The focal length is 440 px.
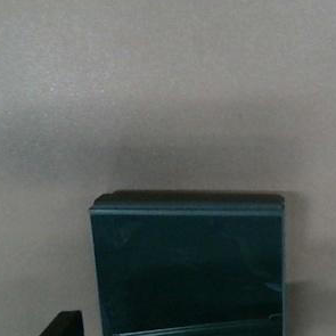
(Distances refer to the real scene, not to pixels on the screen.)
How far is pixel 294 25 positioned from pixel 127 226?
94 millimetres

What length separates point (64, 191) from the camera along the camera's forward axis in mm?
190

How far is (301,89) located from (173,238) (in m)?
0.07

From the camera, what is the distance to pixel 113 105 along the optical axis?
176 mm

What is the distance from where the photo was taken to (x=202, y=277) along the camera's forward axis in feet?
0.54

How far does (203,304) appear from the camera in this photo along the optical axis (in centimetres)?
16.7

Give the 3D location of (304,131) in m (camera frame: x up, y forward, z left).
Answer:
(0.013, 0.157, -0.050)

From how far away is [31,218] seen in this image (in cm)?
19.7

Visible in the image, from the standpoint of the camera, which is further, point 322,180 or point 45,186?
point 45,186

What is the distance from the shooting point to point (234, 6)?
154 millimetres

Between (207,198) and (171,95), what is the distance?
0.04m

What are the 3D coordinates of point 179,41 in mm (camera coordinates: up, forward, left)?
(47, 163, -4)

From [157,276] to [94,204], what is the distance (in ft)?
0.12

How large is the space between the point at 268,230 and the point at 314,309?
0.153ft

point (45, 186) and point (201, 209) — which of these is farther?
point (45, 186)

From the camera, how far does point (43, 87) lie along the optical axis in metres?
0.18

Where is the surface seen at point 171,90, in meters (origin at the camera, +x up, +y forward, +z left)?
(0.029, 0.168, -0.002)

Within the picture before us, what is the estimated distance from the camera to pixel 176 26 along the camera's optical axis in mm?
162

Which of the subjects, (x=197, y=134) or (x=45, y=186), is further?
(x=45, y=186)

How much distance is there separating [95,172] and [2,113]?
44mm

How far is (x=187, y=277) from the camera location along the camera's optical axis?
16.6 cm
